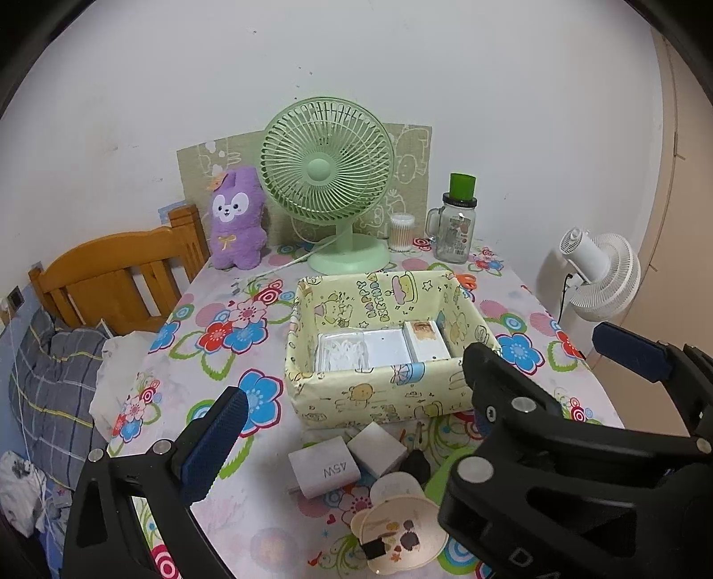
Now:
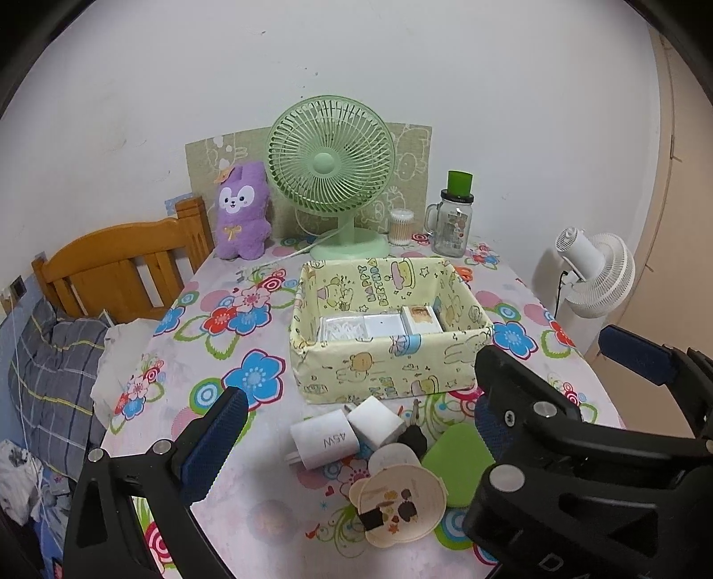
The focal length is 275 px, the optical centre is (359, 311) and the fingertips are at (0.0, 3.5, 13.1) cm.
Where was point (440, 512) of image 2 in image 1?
[443, 541]
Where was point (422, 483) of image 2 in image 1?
[424, 513]
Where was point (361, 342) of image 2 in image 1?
[360, 374]
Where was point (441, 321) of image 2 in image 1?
[445, 338]
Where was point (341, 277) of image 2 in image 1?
[339, 293]
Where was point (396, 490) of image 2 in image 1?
[399, 521]
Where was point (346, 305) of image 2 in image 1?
[345, 322]
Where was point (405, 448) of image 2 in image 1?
[407, 477]
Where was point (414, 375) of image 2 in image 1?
[417, 401]
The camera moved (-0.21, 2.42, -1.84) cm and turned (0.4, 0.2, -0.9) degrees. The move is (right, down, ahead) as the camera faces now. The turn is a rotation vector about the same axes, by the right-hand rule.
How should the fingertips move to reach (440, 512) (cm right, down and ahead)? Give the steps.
Match in image 1: (443, 541)
Lens distortion: too large to triangulate
Depth ~ 17.7 cm
Right of the camera ~ 6.8 cm
Down from the camera ~ 16.9 cm
Offset = (right, down, depth) - fingertips = (6.8, 16.9, 17.7) - (0.0, 3.5, 13.1) = (6.8, 13.4, 4.6) cm
If I closed now, would that point be between the fingertips? no
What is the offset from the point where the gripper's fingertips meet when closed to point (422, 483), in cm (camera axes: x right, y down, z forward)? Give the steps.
Match in image 1: (424, 513)
Lens distortion: too large to triangulate
Depth ~ 19.3 cm
Right of the camera ~ 5.3 cm
Down from the camera ~ 14.4 cm
Offset = (right, down, depth) - fingertips = (5.3, 14.4, 19.3) - (0.0, 3.5, 13.1) = (5.3, 10.9, 6.2) cm
If I closed now, would that point be between the fingertips? no
